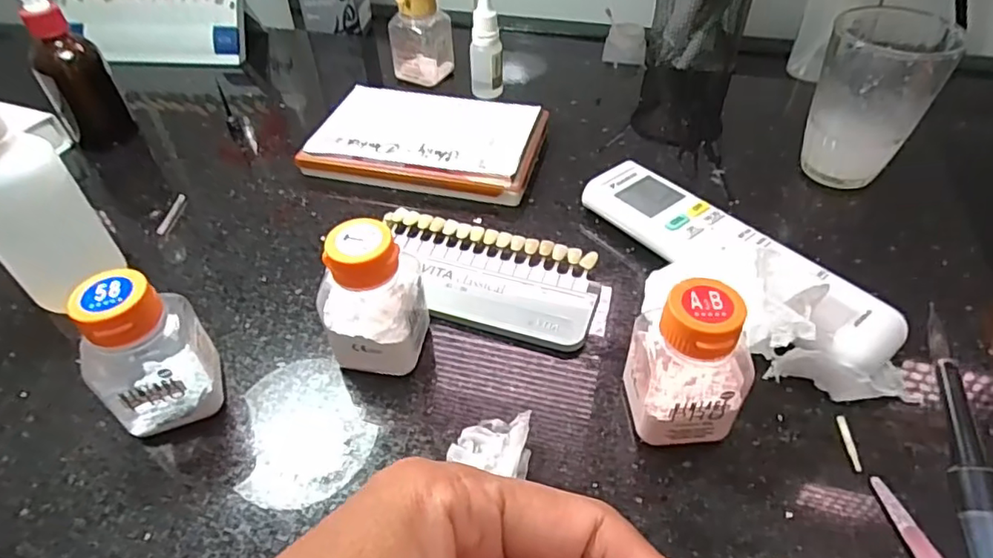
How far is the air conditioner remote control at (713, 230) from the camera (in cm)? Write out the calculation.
Edge pixels: (592, 178), (895, 353)
Real size across the view ≈ 18.8 cm
Size in the image = √((895 − 592)² + (353 − 178)²) = 350 px
Focal length ≈ 590 px
Distance from the camera = focal length × real size / size in the image = 590 × 18.8 / 350 = 31.7 cm
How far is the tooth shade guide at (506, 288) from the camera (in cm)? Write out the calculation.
Edge pixels: (393, 236), (602, 288)
Real size across the view ≈ 12.0 cm
Size in the image = √((602 − 393)² + (288 − 236)²) = 215 px
Distance from the camera = focal length × real size / size in the image = 590 × 12.0 / 215 = 32.9 cm
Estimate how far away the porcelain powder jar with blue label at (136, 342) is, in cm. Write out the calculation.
Edge pixels: (119, 267), (174, 429)
Real size across the view ≈ 7.3 cm
Size in the image = √((174 − 119)² + (429 − 267)²) = 171 px
Distance from the camera = focal length × real size / size in the image = 590 × 7.3 / 171 = 25.2 cm
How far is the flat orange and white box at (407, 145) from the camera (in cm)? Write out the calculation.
Edge pixels: (319, 127), (538, 159)
Real size across the view ≈ 15.4 cm
Size in the image = √((538 − 319)² + (159 − 127)²) = 221 px
Distance from the camera = focal length × real size / size in the image = 590 × 15.4 / 221 = 41.1 cm
